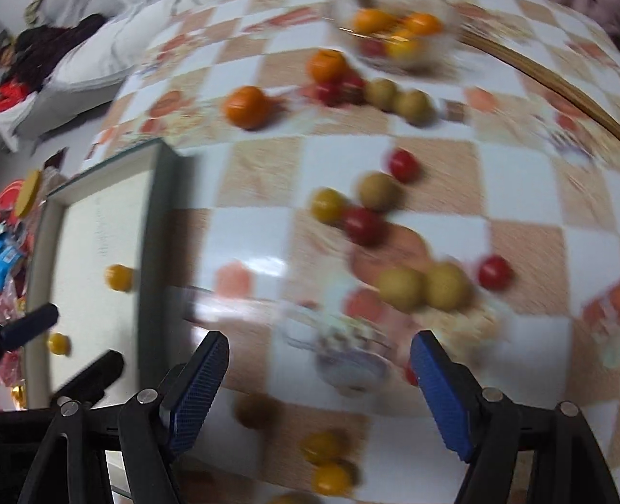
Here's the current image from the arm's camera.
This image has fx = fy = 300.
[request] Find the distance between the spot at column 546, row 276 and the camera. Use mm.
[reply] about 148 millimeters
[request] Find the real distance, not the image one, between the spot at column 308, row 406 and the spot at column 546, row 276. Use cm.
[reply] about 17.5 centimeters
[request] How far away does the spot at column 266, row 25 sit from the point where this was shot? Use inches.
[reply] about 11.6 inches
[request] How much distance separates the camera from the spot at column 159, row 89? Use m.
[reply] about 0.303 meters
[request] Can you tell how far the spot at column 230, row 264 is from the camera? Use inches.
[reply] about 8.0 inches
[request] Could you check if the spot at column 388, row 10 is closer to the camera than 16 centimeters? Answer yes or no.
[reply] no
